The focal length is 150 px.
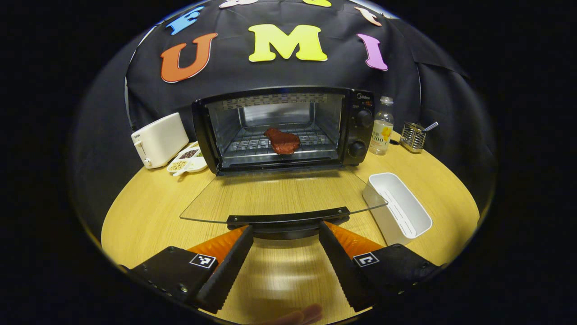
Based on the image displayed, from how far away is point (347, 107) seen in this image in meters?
0.210

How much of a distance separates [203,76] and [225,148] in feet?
1.378

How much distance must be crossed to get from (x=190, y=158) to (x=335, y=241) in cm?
41.9

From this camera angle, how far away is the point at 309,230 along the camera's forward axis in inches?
5.38

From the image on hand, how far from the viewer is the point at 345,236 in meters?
0.104

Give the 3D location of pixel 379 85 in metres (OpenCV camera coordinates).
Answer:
(0.450, -0.437, 0.485)

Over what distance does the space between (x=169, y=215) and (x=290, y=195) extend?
24.7 cm

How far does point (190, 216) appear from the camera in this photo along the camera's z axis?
0.663 ft

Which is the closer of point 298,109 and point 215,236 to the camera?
point 215,236

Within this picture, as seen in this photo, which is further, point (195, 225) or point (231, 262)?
point (195, 225)

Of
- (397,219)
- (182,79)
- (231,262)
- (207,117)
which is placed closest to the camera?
(231,262)

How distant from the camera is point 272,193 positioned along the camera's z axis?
10.03 inches

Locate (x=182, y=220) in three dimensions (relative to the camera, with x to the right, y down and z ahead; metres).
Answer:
(-0.189, 0.113, 0.193)

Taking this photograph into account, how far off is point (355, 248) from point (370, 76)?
0.739 meters

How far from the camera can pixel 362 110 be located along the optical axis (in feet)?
0.682

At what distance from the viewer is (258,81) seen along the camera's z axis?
1.472 ft

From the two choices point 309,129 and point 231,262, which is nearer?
point 231,262

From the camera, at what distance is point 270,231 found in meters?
0.136

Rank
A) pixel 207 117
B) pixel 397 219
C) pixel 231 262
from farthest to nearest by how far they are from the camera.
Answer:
pixel 207 117 > pixel 397 219 > pixel 231 262

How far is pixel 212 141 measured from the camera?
238mm

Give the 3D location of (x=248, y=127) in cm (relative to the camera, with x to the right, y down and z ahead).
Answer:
(-12.5, -13.7, 44.4)

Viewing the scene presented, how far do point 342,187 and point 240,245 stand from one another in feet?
0.698

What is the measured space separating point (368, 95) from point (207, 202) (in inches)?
14.43
